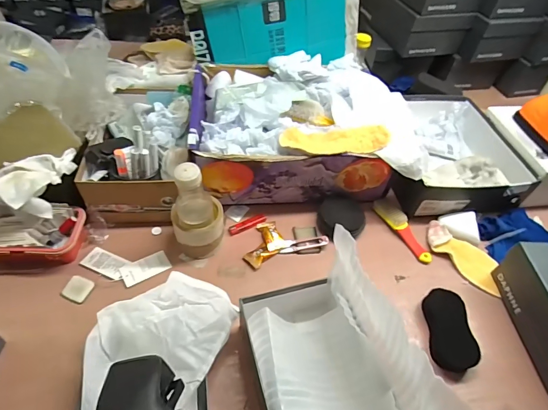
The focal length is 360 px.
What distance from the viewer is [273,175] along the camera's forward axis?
2.219 ft

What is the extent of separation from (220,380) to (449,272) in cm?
44.9

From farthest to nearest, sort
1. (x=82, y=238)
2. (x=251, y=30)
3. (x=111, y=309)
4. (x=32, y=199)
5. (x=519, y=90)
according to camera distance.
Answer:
(x=519, y=90), (x=251, y=30), (x=82, y=238), (x=32, y=199), (x=111, y=309)

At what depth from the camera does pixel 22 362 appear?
1.702ft

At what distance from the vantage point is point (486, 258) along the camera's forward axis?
0.688 m

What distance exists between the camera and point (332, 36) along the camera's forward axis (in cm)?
79.4

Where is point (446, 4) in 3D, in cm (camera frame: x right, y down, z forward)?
(41.9, -48.9, 88.1)

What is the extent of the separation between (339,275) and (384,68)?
74.4 centimetres

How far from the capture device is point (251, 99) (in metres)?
0.698

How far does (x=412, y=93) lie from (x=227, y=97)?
49.5cm

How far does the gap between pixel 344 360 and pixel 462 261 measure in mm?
329

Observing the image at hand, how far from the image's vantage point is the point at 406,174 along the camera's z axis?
2.153ft

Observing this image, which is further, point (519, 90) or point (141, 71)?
point (519, 90)

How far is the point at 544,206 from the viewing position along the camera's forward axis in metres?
0.815

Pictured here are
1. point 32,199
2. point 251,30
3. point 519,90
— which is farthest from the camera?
point 519,90

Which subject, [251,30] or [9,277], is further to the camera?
[251,30]

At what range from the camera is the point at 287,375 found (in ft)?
1.521

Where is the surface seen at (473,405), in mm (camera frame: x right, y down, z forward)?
(291, 292, 527)

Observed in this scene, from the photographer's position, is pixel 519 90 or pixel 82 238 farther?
pixel 519 90

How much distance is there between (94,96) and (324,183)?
468 millimetres

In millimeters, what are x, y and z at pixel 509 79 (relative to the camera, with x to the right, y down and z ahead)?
(682, -365, 1049)

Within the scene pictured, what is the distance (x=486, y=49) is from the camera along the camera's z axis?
3.105 ft

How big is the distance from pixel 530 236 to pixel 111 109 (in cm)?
85.0
